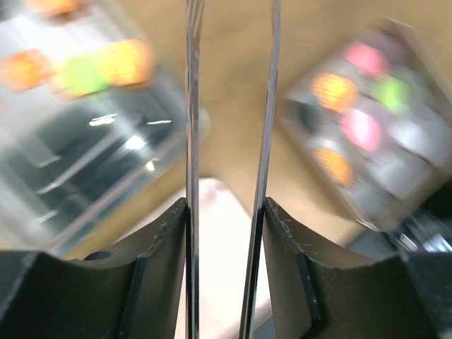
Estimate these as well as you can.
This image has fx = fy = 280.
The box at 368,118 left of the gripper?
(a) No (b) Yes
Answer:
(a) No
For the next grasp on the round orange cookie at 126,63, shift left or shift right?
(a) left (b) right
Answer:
(a) left
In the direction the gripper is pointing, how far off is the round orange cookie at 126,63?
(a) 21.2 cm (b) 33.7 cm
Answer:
(a) 21.2 cm
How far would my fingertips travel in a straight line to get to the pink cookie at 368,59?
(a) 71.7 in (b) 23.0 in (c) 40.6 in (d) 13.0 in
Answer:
(d) 13.0 in
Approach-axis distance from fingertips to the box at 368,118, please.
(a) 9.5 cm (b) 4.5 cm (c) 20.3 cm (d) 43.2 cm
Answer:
(c) 20.3 cm
